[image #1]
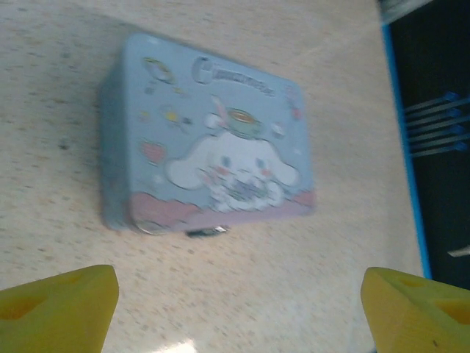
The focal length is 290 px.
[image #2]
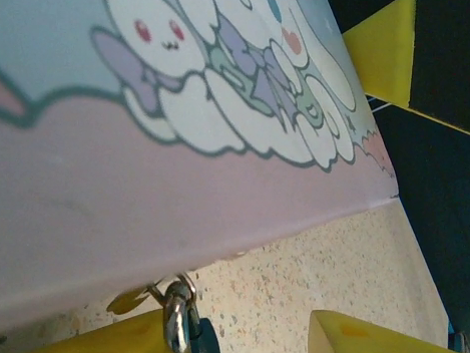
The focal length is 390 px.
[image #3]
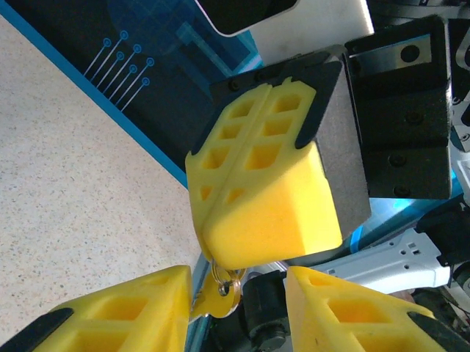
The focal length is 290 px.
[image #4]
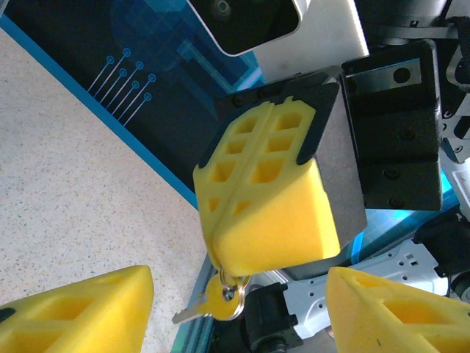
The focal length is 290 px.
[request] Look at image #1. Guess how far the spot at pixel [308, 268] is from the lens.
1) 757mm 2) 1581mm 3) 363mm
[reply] 3) 363mm
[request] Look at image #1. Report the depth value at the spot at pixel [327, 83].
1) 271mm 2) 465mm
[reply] 2) 465mm
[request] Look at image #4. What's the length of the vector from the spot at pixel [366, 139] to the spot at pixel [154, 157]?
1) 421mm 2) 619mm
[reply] 2) 619mm
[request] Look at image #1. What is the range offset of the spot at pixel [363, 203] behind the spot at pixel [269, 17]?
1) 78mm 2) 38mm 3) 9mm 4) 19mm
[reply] 1) 78mm
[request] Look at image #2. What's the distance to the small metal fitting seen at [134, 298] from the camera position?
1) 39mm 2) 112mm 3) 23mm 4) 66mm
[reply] 2) 112mm
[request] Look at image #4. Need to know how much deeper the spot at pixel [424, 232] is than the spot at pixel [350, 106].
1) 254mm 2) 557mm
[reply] 1) 254mm
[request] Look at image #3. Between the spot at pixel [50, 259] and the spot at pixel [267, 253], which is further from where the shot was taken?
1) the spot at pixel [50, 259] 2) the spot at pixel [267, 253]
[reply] 1) the spot at pixel [50, 259]
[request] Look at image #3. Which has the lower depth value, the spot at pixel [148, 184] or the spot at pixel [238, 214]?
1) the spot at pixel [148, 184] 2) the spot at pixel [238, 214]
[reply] 2) the spot at pixel [238, 214]
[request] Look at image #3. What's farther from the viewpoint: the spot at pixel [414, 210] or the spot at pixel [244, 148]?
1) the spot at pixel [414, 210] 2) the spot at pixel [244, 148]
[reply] 1) the spot at pixel [414, 210]
